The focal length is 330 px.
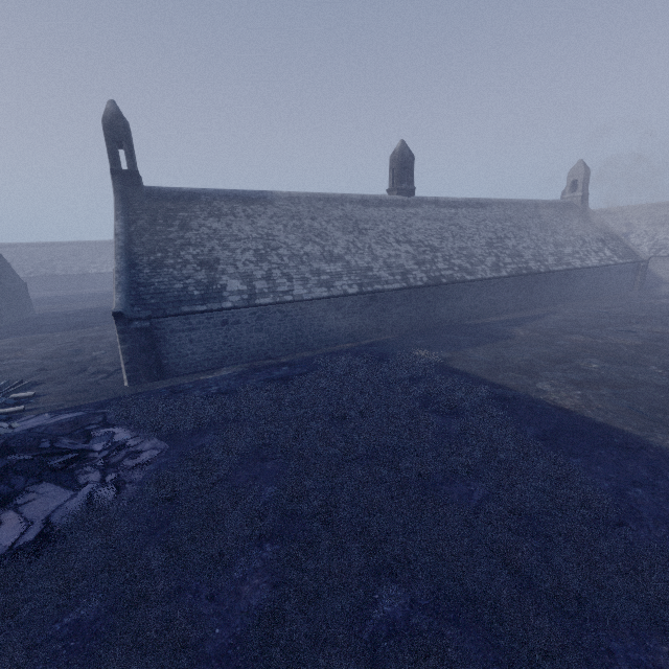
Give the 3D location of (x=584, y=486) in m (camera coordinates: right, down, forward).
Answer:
(5.15, 3.13, 6.88)

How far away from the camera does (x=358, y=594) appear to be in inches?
195

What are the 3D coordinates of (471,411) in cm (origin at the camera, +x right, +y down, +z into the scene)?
(417, 233, 1015)

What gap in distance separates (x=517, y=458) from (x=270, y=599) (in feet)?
20.9

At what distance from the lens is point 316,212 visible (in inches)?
868

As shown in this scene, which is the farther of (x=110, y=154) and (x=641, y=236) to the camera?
(x=641, y=236)

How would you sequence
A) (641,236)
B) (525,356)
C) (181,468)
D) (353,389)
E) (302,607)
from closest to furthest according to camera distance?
1. (302,607)
2. (181,468)
3. (353,389)
4. (525,356)
5. (641,236)

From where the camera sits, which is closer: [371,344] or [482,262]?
[371,344]

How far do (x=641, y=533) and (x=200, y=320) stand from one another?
15.6 m

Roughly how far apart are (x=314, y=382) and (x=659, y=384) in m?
12.6

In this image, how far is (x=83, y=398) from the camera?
1326 centimetres

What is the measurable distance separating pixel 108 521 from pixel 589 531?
8908 millimetres

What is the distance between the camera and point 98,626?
5.00 metres

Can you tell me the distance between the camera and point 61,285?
62250 mm

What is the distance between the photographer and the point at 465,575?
5.00 m

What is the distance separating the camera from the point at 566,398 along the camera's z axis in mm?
11414

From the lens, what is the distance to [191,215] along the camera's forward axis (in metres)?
18.4

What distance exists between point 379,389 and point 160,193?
16.5m

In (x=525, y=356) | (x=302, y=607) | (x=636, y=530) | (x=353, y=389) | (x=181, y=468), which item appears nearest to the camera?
(x=302, y=607)

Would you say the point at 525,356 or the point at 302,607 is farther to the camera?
the point at 525,356

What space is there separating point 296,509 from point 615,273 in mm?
36830

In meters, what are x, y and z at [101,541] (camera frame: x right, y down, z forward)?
(-4.38, 3.90, 6.29)

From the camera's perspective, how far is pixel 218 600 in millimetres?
5297
